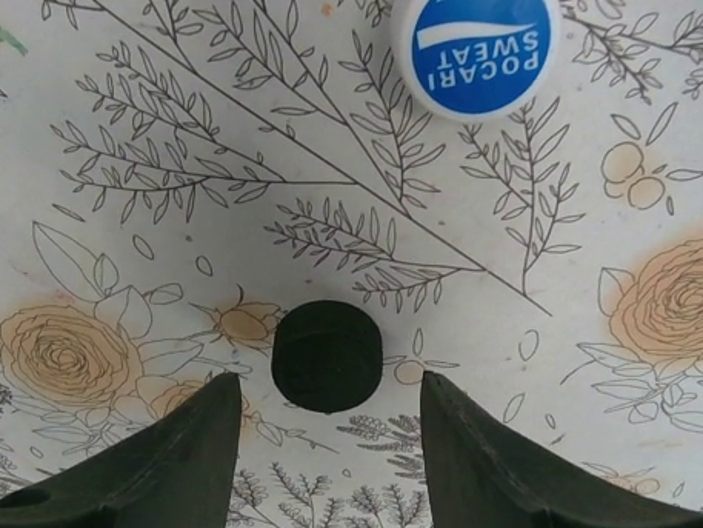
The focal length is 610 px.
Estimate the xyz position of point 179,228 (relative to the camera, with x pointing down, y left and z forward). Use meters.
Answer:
(-0.008, 0.042, 0.147)

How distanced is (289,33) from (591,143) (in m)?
0.07

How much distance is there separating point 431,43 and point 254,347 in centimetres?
9.4

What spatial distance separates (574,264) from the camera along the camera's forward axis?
0.15 metres

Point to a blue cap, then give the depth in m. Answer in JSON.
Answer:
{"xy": [477, 30], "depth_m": 0.108}

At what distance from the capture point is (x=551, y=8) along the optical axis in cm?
10.7

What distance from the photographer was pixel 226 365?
0.17m

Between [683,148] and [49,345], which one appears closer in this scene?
[683,148]

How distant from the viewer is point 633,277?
155 millimetres

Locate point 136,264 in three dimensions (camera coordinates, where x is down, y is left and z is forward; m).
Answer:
(0.000, 0.055, 0.152)

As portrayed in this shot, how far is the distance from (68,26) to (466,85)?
0.260 feet

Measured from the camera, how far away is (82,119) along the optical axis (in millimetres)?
132

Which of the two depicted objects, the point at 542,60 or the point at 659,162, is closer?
the point at 542,60

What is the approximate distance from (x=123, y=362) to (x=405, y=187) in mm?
95

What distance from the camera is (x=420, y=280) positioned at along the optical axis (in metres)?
0.15

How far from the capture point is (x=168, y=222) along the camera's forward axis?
0.15 metres

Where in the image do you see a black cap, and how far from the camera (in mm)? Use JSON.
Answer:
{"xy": [326, 356], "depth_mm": 151}

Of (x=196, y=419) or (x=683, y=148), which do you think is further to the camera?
(x=683, y=148)

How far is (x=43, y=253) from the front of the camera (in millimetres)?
150
